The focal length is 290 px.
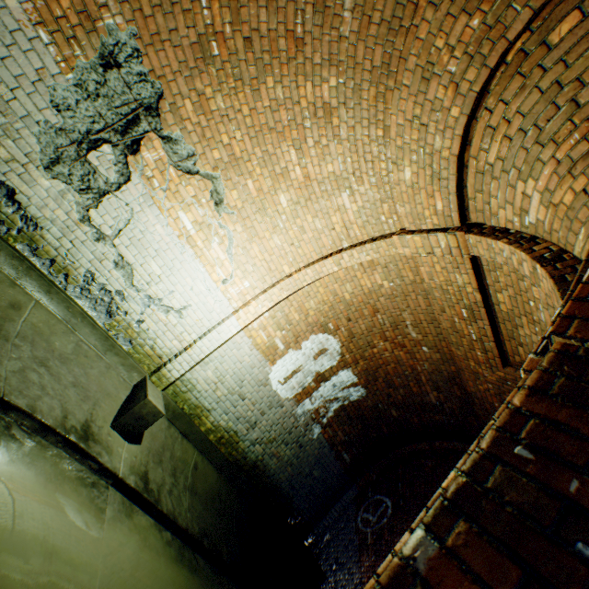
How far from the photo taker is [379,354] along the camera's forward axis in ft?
19.8

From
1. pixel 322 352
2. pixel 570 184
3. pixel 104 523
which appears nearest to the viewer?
pixel 570 184

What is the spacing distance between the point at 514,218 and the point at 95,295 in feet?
16.6

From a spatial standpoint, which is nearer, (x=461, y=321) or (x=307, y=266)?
(x=461, y=321)

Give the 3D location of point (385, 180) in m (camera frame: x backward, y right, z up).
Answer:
(-4.02, 1.24, 1.55)

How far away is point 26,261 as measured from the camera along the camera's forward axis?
337cm

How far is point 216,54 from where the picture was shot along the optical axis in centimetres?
330

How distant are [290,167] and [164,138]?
5.59 feet

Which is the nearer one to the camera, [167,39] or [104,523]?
[104,523]

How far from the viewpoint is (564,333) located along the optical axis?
104 centimetres

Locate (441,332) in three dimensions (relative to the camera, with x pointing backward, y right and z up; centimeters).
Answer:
(-511, 255, -66)

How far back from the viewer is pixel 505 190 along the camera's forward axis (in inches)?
111

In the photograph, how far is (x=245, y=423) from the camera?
5.52m

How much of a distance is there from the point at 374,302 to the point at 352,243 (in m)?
1.22

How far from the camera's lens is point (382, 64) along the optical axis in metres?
3.10

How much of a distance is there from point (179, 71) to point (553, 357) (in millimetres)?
4176

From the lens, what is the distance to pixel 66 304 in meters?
3.76

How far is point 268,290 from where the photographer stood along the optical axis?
5.09 m

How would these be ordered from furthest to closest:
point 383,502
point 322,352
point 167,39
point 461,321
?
1. point 383,502
2. point 322,352
3. point 461,321
4. point 167,39

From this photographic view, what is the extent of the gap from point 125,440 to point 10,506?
1.75 m

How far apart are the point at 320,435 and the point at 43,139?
6.53m

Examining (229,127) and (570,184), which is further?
(229,127)

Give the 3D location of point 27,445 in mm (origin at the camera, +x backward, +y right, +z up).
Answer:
(-2580, -2342, -1326)
